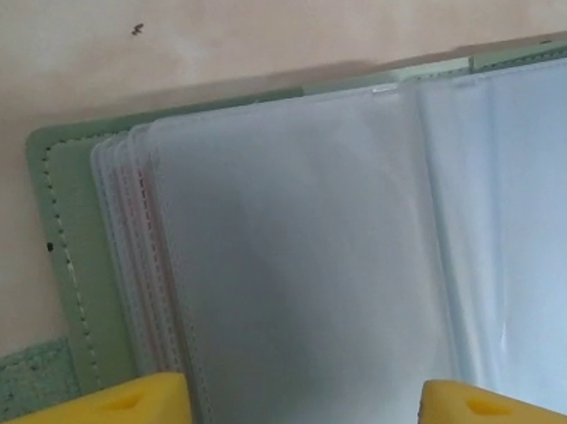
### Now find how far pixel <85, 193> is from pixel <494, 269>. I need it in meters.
about 0.094 meters

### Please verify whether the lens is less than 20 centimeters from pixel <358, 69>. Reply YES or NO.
YES

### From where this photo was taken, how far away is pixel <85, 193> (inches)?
about 4.4 inches

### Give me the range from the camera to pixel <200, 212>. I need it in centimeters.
about 11.3 centimeters

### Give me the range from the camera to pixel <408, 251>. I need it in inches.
about 4.9 inches

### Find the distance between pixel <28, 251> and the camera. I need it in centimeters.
about 11.1 centimeters

